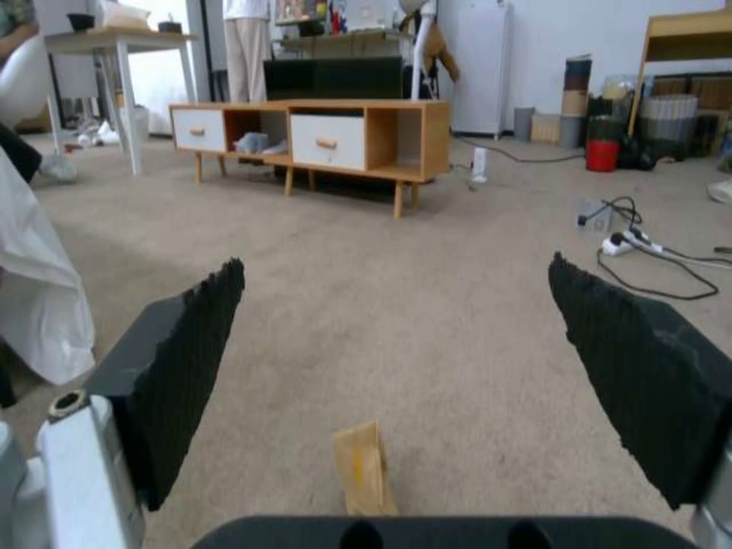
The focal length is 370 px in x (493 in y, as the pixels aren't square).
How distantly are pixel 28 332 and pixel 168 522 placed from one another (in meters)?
0.52

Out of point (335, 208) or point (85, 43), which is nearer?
point (335, 208)

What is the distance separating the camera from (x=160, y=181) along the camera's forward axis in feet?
8.39

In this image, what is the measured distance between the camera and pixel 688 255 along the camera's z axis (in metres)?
1.33

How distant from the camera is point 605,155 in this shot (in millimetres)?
2549

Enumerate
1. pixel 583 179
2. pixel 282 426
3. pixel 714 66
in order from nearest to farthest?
pixel 282 426 → pixel 583 179 → pixel 714 66

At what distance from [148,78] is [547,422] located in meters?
4.84

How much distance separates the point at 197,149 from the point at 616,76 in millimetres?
3520

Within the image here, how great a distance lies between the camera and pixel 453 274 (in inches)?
48.96

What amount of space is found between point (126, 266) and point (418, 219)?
1.19m

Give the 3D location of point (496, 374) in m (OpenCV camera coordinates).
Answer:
(0.282, 0.163, 0.807)

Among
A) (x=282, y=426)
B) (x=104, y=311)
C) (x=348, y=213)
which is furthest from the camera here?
(x=348, y=213)

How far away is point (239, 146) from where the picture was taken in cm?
222.5

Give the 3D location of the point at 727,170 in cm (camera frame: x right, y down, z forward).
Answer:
(243.4, -52.6, 248.9)

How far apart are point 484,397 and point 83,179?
3066mm

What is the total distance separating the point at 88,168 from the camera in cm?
307.4

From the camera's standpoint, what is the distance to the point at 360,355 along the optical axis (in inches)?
34.51

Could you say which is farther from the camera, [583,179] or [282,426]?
[583,179]

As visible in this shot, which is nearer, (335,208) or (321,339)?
(321,339)

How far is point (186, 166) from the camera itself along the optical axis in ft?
9.90

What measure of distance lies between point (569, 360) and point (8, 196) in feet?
3.89

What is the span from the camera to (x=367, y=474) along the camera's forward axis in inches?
21.03

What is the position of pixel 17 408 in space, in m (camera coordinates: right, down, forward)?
(-0.699, 0.202, 0.743)
